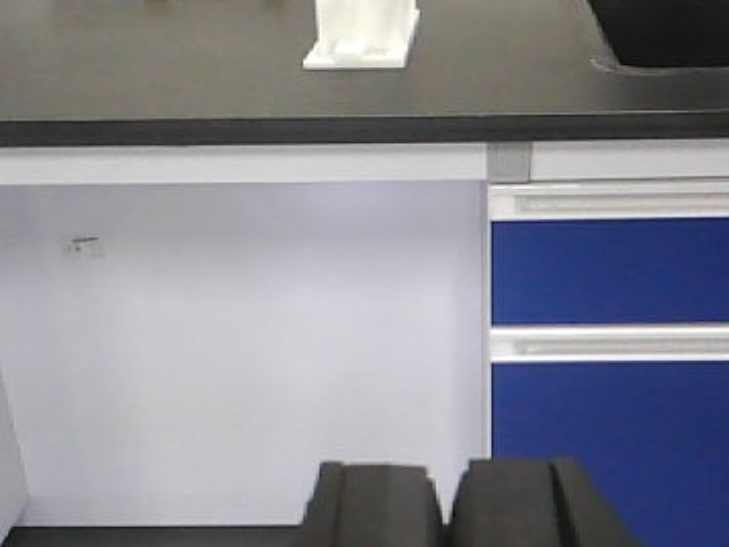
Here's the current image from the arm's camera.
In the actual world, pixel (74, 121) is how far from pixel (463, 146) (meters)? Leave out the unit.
0.330

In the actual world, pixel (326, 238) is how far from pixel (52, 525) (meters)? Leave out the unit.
0.631

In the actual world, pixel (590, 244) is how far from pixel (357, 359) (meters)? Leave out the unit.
0.529

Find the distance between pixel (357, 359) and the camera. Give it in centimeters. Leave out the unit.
136.5

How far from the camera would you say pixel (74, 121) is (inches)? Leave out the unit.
34.8

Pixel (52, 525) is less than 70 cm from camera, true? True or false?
False

